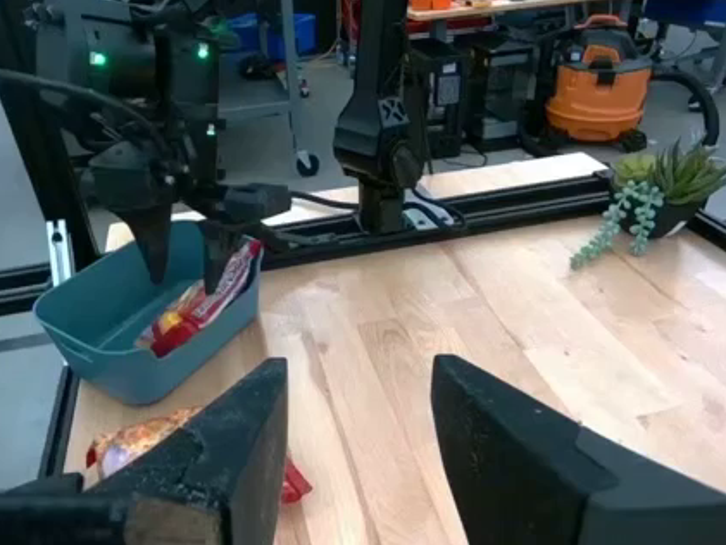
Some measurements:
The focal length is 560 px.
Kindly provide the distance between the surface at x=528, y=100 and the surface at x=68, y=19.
3122 mm.
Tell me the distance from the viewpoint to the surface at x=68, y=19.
339 mm.
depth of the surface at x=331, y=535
385 mm.
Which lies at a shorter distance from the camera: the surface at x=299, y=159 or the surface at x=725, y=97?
The surface at x=299, y=159.
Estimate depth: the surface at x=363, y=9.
572 mm.
